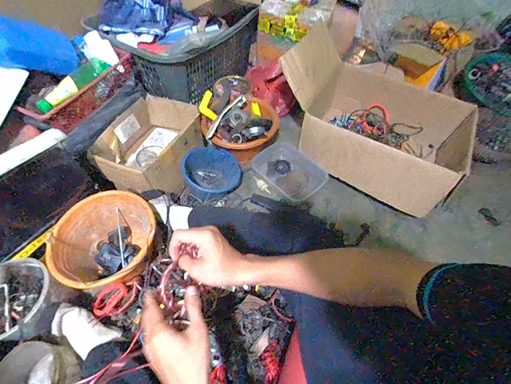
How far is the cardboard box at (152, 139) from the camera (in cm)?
86.0
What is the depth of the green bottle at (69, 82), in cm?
75.5
